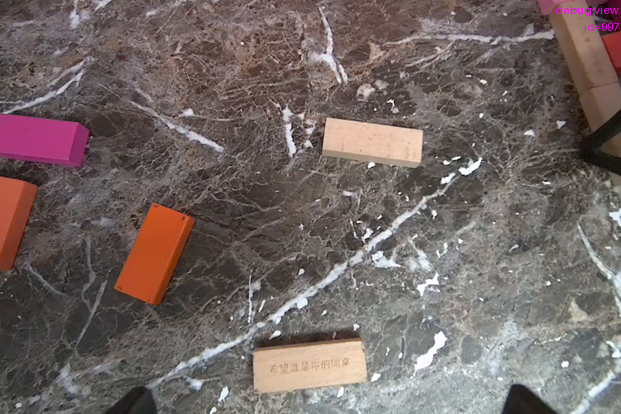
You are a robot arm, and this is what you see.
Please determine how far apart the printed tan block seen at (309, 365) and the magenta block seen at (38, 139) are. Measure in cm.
24.8 centimeters
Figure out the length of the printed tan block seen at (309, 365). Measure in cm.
7.4 centimeters
